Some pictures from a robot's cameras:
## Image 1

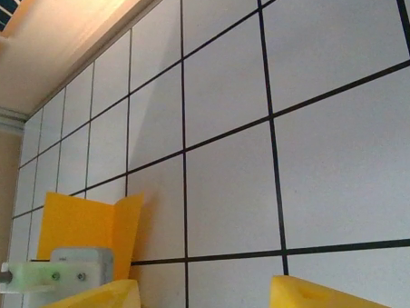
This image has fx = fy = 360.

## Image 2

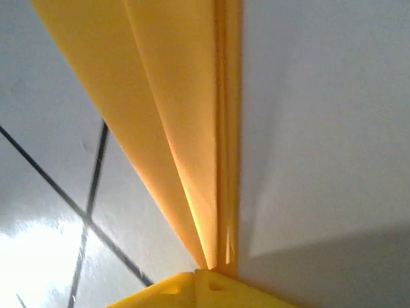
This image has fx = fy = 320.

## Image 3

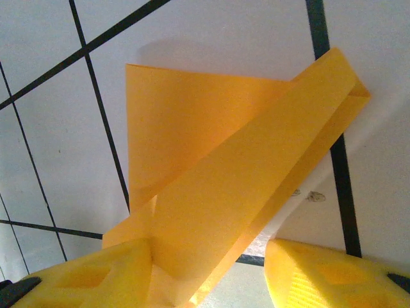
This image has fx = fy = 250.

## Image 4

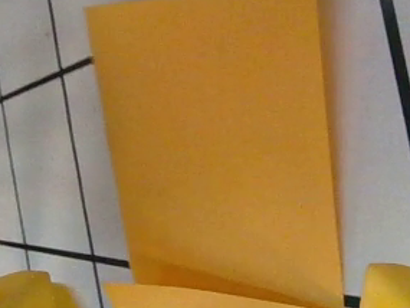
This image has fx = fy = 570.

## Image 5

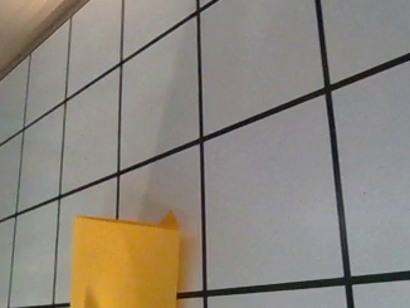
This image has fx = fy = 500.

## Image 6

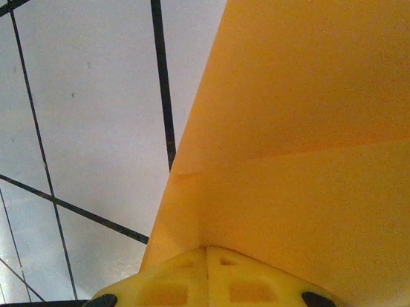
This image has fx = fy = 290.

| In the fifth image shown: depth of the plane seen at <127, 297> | 32.8 centimetres. |
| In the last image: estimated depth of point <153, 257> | 10.4 centimetres. |
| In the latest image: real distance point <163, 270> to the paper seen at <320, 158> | 4.7 centimetres. |
